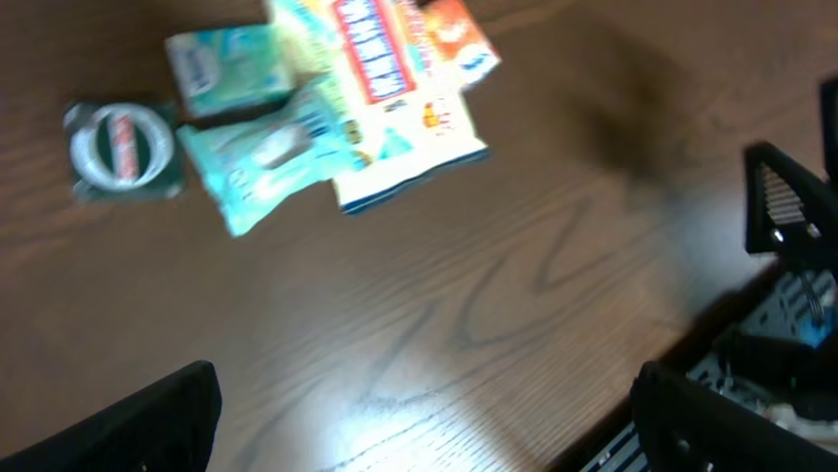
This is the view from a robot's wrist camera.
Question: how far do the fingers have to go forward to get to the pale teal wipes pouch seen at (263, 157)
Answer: about 22.5 centimeters

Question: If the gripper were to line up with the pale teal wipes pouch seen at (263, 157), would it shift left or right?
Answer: left

